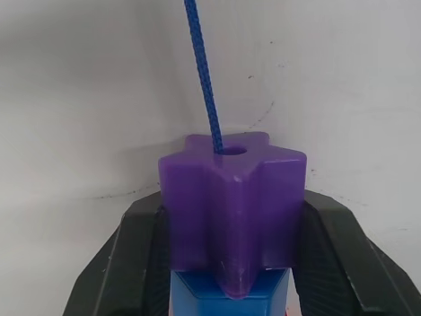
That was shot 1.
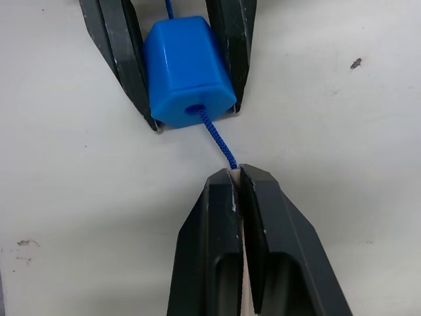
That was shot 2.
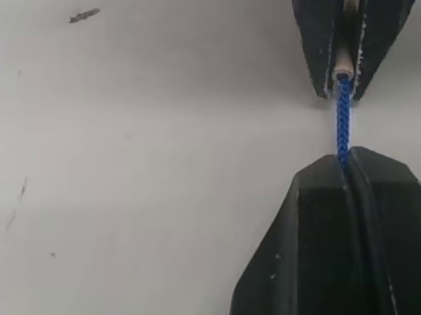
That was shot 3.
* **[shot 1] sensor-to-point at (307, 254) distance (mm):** 78
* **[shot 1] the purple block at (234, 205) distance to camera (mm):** 73
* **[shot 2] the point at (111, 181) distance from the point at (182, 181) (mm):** 28
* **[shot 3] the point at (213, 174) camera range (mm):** 110
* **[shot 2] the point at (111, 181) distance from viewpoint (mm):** 100
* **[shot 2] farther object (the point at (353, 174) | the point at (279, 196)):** point at (353, 174)
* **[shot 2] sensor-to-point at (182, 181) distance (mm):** 101
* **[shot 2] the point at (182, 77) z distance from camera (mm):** 85
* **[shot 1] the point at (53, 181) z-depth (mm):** 106
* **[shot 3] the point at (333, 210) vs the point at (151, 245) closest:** point at (333, 210)
